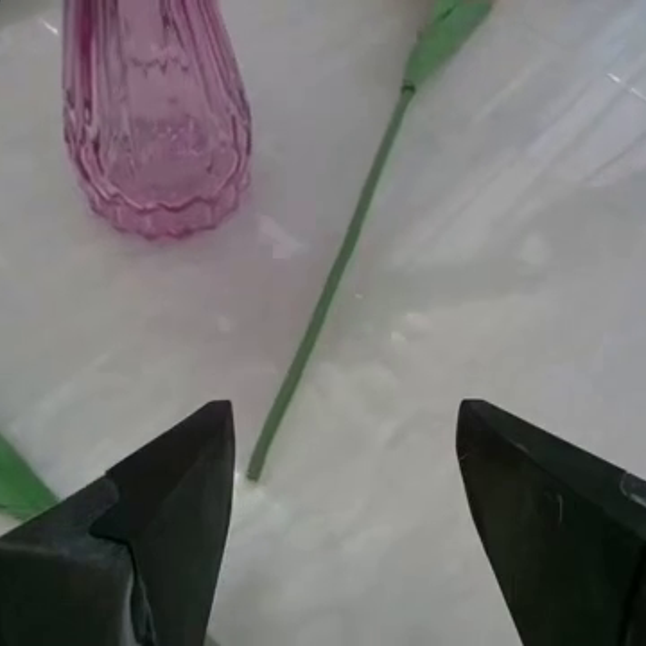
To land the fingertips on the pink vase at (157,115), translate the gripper 5.4 cm to the left, 5.6 cm up and 10.2 cm forward.
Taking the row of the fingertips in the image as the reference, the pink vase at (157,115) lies above it.
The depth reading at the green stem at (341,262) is 22.9 cm.
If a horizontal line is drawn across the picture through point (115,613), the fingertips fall above it.
